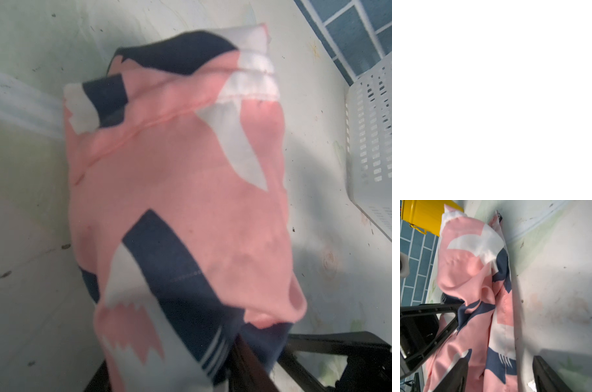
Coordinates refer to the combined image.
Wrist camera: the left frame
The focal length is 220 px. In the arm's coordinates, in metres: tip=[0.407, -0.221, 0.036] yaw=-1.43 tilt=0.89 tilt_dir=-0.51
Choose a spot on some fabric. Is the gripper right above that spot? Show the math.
Fabric: at (178, 189)
Spot straight below the gripper: (154, 317)
Offset right in the picture ≈ -0.028 m (measured parallel to the ground, though from here the point appears right of the landing spot)
Offset up in the picture ≈ 0.046 m
Picture right, in the arm's axes = (cos(yaw), sin(yaw)) = (cos(-1.43), sin(-1.43)) = (0.140, -0.990)
Picture up, in the arm's axes = (-sin(yaw), cos(yaw)) = (0.990, 0.140)
Move = offset right × picture right + offset up × picture up = -0.028 × (0.140, -0.990) + 0.046 × (0.990, 0.140) = (0.042, 0.034) m
Target = tip + move = (0.407, -0.221) + (0.042, 0.034) = (0.449, -0.187) m
Length of the move = √(0.042² + 0.034²) = 0.054 m
Lined up (within 0.02 m)? 0.054 ≥ 0.02, so no
